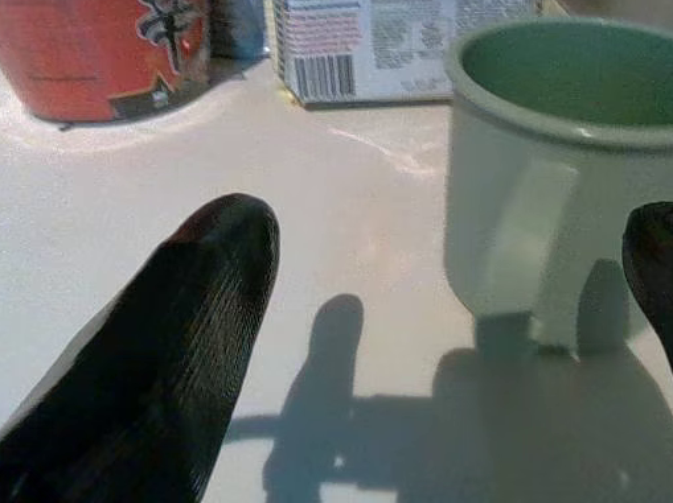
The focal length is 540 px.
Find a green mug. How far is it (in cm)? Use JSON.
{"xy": [590, 152], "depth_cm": 11.3}
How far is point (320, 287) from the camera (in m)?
0.183
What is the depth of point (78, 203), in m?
0.222
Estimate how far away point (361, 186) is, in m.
0.235
